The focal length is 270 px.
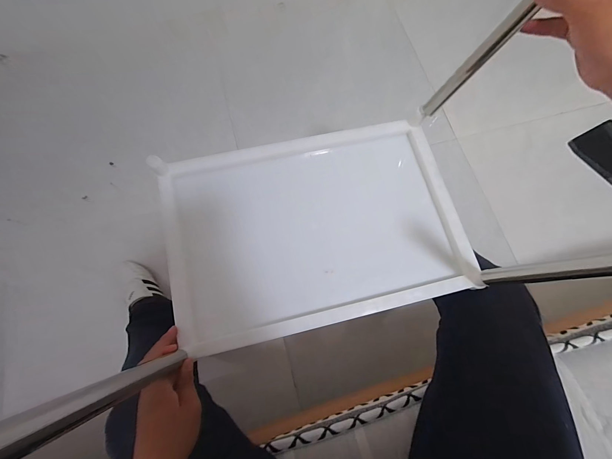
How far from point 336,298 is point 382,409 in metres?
0.187

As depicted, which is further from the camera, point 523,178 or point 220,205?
point 523,178

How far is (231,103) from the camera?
1.007 meters

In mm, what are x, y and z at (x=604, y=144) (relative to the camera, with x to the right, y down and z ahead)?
(283, -81, 259)

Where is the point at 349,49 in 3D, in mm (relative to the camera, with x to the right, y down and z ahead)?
(186, -770, 1169)

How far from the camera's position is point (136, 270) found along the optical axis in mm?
777

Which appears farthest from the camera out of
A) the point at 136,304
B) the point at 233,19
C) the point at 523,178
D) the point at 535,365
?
the point at 233,19

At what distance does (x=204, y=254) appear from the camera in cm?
41.3

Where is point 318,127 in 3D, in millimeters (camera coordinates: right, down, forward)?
(48, -394, 1059)

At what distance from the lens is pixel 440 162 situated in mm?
949

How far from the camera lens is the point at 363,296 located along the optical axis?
42.6 cm

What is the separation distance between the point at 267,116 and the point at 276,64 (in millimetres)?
267

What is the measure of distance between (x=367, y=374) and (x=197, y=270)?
0.576 meters

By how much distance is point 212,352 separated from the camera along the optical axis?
1.186 feet

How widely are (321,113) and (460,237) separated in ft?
2.766

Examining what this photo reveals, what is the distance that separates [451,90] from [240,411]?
0.903 metres

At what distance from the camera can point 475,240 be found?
0.893m

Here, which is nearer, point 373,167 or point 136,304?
point 373,167

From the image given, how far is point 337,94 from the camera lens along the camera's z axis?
112.0 cm

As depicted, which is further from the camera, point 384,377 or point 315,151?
point 384,377

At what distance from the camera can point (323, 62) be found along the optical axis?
114.9 centimetres

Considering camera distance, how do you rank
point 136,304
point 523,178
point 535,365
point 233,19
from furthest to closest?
point 233,19
point 523,178
point 136,304
point 535,365

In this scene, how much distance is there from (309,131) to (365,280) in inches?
30.60
